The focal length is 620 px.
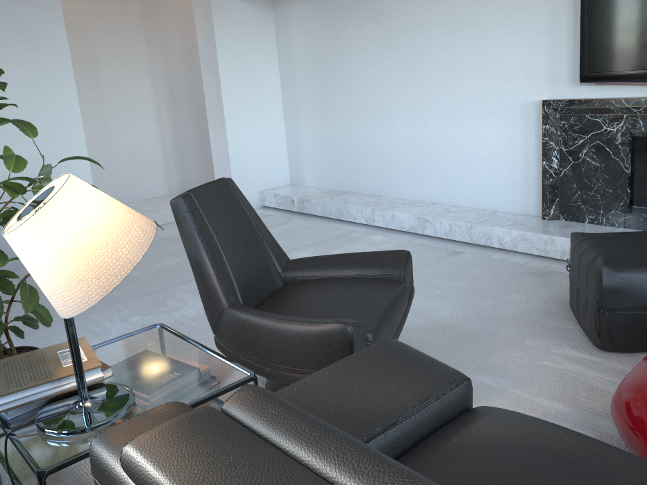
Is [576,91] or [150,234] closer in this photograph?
[150,234]

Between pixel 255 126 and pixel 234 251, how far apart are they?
11.5ft

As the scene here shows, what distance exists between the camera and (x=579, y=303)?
2.76 m

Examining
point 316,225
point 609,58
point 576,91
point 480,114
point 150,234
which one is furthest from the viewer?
point 316,225

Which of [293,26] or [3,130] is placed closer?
[3,130]

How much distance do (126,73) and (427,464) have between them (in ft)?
19.7

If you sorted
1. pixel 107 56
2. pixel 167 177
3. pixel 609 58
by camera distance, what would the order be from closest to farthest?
pixel 609 58, pixel 107 56, pixel 167 177

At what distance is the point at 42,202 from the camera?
1398 mm

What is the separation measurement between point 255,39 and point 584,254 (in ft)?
12.7

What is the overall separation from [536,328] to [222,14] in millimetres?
3906

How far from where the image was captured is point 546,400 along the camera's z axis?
2199mm

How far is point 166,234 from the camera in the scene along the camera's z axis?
202 inches

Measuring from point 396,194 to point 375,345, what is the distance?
3356 millimetres

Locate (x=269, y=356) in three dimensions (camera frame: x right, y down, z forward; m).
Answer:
(-0.18, 0.38, 2.06)

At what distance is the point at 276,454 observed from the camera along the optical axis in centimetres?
102

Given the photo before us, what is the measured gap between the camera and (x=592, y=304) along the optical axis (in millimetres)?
2545

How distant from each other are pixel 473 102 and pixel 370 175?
47.9 inches

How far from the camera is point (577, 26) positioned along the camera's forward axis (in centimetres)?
359

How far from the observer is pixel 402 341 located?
9.07 ft

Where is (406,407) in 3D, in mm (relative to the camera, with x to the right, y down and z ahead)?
(201, 399, 1502)

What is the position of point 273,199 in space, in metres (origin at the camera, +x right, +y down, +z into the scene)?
(-0.46, -0.40, 5.68)

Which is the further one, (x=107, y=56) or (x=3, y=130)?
(x=107, y=56)

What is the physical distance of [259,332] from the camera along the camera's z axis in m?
2.07
